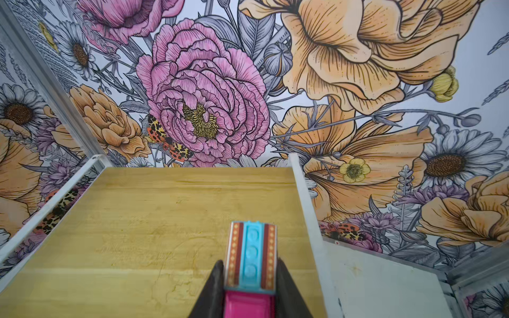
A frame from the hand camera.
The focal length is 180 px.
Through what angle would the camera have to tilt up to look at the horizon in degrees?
39

